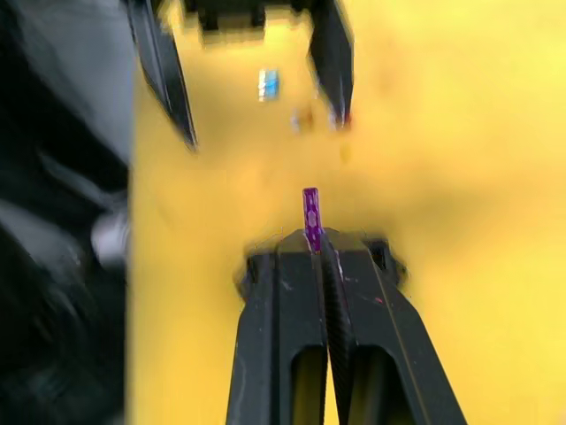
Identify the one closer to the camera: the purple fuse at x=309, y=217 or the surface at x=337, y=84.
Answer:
the purple fuse at x=309, y=217
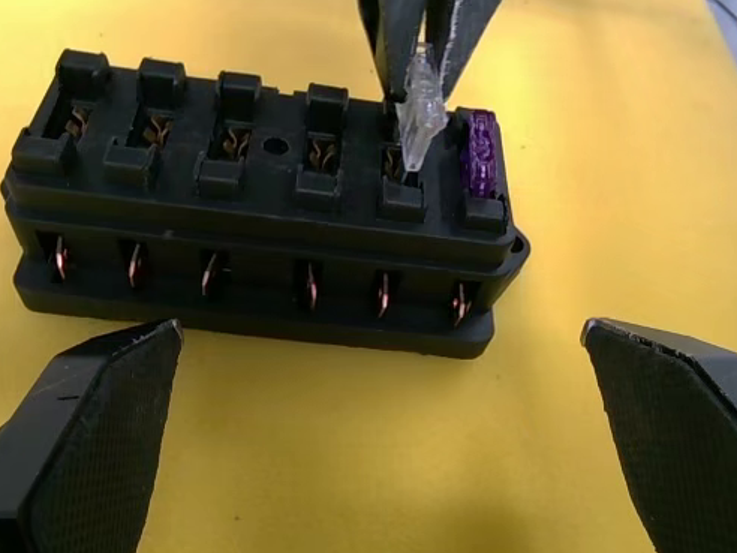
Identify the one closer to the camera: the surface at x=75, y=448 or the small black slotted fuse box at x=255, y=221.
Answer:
the surface at x=75, y=448
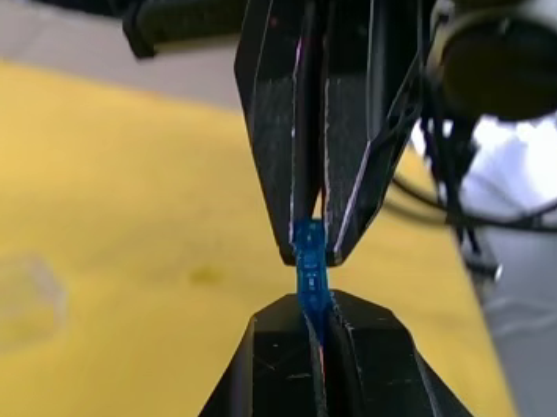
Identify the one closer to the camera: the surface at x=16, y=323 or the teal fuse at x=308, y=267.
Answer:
the teal fuse at x=308, y=267
